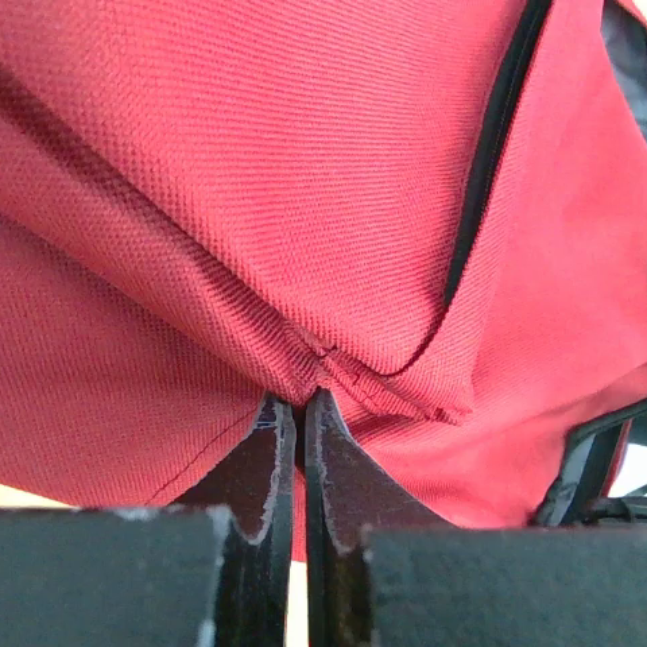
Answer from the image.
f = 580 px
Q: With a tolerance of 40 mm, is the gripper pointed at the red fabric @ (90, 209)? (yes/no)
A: no
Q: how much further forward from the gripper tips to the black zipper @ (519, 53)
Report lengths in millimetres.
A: 93 mm
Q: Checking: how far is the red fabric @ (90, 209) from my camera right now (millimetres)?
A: 104 mm
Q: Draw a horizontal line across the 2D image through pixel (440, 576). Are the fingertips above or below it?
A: above
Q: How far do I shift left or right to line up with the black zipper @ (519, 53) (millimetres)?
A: right by 65 mm
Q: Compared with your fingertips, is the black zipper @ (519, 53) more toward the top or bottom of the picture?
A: top
